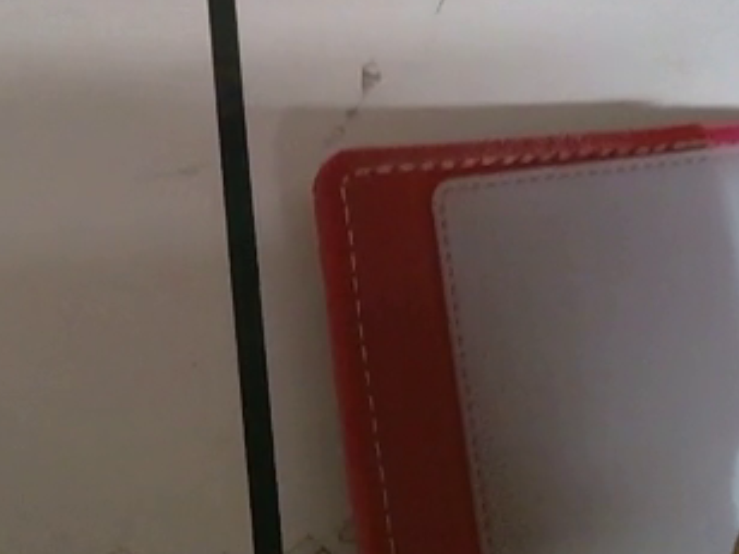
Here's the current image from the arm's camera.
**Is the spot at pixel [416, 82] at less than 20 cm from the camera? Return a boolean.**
True

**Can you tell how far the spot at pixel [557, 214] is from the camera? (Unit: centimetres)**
~13.7 cm

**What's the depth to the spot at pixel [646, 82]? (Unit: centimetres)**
~14.6 cm

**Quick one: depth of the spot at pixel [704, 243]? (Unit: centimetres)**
~14.6 cm

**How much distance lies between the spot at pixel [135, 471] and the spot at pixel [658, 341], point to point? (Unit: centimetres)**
~7.7 cm

